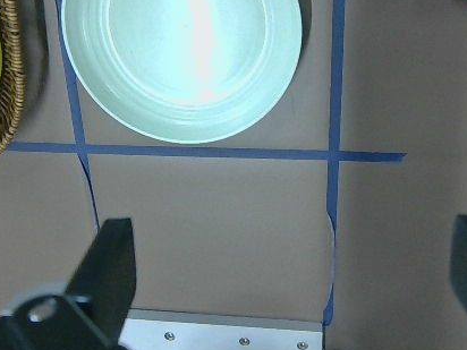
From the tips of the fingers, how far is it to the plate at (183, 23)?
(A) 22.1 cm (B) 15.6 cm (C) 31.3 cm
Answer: C
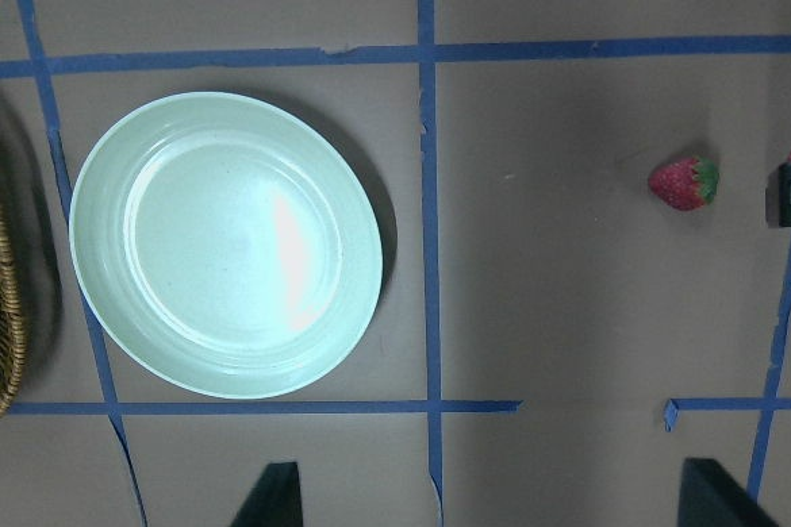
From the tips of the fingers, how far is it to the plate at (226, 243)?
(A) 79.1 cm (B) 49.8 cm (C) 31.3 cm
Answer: C
